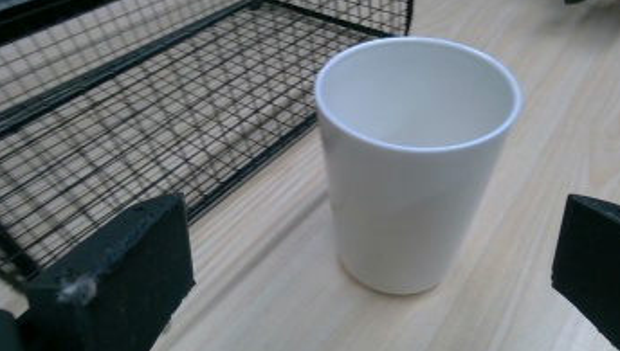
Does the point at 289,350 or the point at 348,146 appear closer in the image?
the point at 348,146

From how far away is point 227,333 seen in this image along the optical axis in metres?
0.185

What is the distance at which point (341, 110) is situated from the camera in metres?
0.170

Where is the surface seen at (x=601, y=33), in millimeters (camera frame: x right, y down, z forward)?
(276, -135, 351)

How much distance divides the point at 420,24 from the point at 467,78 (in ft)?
0.855

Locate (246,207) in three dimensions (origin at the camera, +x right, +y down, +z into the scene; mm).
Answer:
(-38, 20, 241)

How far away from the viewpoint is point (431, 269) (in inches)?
6.67

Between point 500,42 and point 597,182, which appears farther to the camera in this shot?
point 500,42

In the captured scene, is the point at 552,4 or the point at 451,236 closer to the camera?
the point at 451,236

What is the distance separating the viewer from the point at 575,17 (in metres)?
0.377

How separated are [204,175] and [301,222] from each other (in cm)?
7.6

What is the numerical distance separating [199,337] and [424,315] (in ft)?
0.350

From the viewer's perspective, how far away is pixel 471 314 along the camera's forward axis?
7.05 inches

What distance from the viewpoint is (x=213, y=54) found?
0.373 metres

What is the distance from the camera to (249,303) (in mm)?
195

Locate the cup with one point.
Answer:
(415, 166)

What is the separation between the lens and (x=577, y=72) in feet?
1.017

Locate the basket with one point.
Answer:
(137, 101)

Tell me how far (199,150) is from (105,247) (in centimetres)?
21.4
